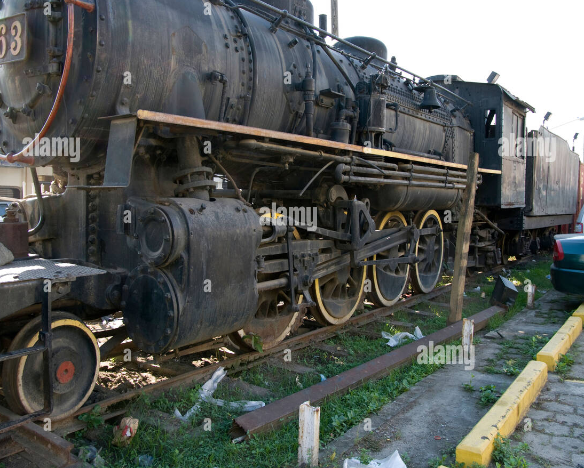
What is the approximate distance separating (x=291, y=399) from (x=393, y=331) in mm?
2748

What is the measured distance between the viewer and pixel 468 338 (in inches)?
210

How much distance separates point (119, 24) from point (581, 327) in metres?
6.03

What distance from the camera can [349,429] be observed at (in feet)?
11.6

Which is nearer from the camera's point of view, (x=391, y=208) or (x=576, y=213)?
(x=391, y=208)

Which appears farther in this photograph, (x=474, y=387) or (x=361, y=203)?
(x=361, y=203)

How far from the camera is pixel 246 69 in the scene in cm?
445

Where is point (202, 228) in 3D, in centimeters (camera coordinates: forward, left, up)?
(360, 64, 4)

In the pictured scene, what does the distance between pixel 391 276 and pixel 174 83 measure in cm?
443

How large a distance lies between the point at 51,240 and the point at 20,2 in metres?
1.83

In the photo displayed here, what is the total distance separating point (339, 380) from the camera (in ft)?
13.8

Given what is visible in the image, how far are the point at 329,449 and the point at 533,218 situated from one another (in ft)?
35.2

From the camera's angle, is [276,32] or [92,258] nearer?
[92,258]

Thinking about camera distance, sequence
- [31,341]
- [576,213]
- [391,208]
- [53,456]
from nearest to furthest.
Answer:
1. [53,456]
2. [31,341]
3. [391,208]
4. [576,213]

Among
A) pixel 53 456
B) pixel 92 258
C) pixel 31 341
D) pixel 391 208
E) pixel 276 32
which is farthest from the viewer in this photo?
pixel 391 208

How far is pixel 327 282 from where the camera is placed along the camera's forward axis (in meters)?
6.13

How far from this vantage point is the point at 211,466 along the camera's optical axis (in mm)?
3041

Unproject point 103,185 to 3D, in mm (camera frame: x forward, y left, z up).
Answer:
(3282, 1220, 313)

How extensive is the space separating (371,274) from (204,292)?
3646 millimetres

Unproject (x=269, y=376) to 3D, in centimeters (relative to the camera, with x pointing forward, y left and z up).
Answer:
(460, 20, -130)

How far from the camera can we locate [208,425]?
3466 mm

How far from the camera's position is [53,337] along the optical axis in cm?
333

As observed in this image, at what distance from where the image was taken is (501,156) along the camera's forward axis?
378 inches
